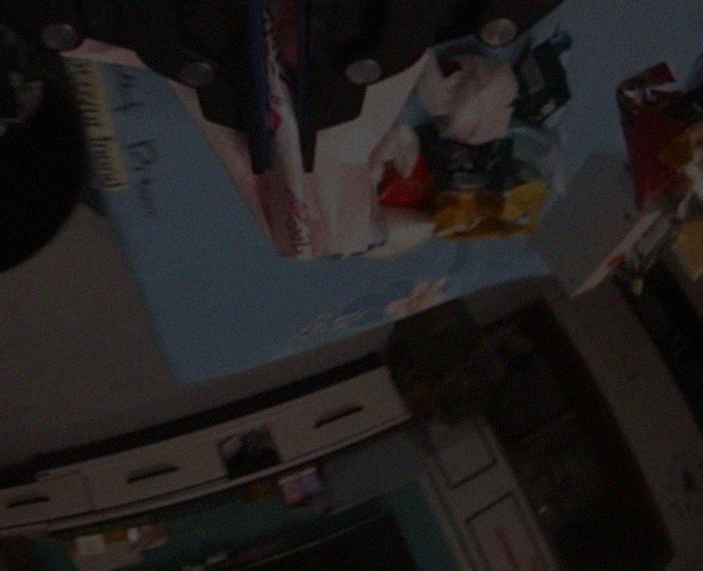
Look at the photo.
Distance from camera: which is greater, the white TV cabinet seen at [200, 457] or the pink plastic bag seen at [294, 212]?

The white TV cabinet.

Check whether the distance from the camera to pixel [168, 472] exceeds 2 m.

No.

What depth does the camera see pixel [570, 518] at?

2.55 m.

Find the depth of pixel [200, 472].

1.62 m.

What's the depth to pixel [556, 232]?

0.62 m.

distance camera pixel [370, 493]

1.76 m.

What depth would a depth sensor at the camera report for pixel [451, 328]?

1.96 m.

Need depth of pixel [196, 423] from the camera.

1.76 m.

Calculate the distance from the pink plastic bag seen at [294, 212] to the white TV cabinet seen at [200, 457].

1.80 m.

